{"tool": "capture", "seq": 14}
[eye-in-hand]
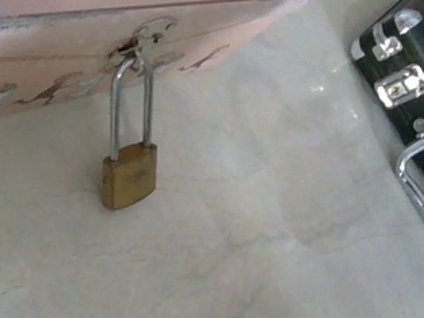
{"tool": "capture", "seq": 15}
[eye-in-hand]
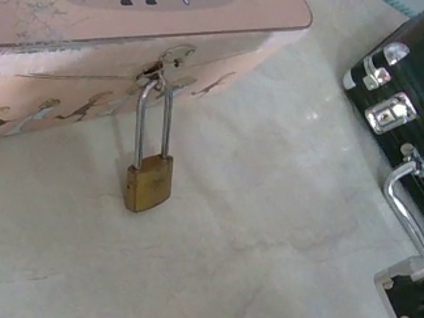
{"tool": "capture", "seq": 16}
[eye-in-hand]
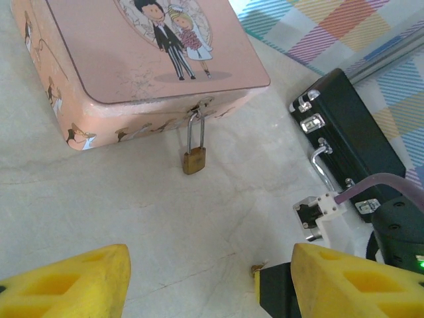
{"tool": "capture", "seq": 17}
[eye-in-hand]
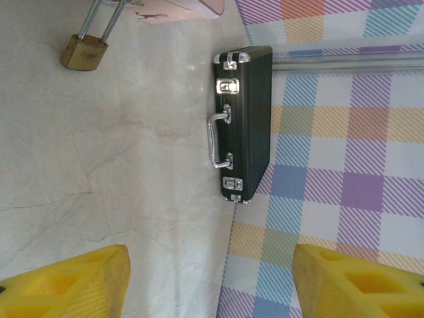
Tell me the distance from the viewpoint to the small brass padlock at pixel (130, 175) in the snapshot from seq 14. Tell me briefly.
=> About 253 mm.
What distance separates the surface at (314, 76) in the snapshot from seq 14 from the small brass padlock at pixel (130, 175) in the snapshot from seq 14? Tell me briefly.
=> About 225 mm.
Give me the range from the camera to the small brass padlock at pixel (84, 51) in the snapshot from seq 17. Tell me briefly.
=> Maybe 197 mm.
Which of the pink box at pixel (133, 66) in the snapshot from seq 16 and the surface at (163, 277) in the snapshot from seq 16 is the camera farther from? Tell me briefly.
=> The surface at (163, 277) in the snapshot from seq 16 is the farther one.
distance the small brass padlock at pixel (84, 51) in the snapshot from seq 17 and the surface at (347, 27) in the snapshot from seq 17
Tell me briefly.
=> 619 mm or so.
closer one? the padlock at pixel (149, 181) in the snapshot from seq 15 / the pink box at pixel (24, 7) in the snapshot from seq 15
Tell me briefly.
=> The pink box, I think.
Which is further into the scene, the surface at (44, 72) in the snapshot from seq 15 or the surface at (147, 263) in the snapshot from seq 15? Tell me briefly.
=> Looks like the surface at (147, 263) in the snapshot from seq 15.
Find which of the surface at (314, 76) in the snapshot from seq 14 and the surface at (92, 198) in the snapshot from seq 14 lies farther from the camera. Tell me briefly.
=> The surface at (314, 76) in the snapshot from seq 14 lies farther out.
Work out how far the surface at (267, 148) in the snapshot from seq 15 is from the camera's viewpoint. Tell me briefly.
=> It's roughly 400 mm from the lens.
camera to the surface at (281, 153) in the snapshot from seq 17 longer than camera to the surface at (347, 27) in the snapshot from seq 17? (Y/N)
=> Y
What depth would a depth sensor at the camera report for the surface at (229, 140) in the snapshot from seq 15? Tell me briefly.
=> It's 373 mm away.
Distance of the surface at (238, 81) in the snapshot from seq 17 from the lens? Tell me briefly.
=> That's 438 mm.
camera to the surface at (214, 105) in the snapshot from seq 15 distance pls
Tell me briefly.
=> Roughly 378 mm from the viewpoint.
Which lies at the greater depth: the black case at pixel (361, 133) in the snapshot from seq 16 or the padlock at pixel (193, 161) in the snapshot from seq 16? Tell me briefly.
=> The black case is the farther one.
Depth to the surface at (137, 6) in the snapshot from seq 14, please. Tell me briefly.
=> Depth: 203 mm.
